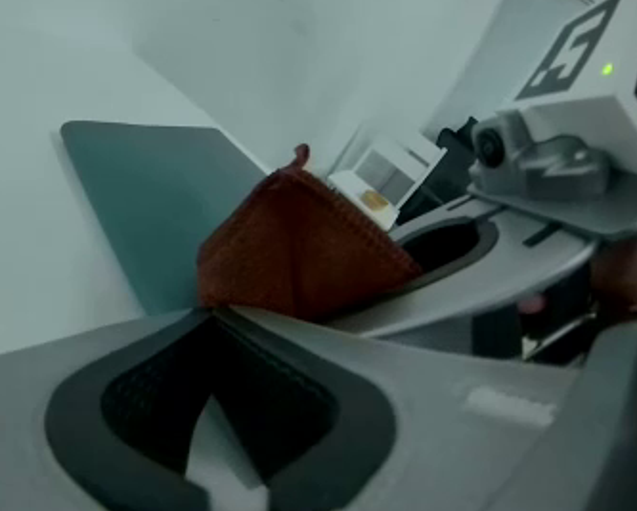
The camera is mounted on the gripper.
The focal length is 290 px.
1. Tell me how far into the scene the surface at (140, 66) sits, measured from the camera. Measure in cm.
Around 28 cm.
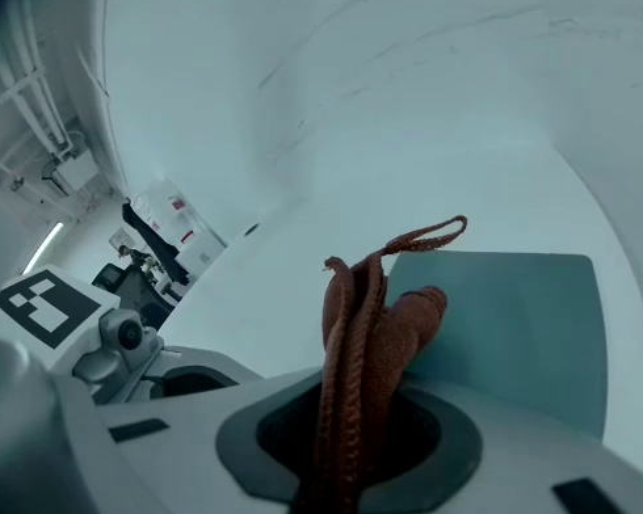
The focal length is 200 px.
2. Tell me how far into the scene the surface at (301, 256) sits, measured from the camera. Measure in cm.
Around 30 cm.
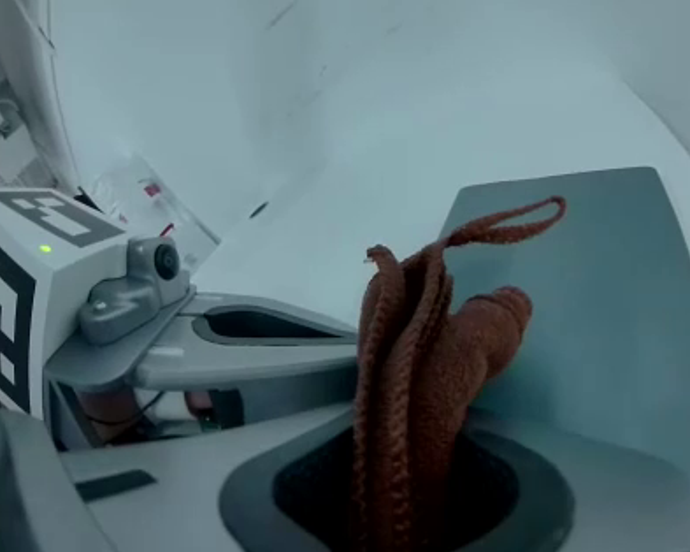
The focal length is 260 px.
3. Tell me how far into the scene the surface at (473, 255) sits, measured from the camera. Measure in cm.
Around 15 cm.
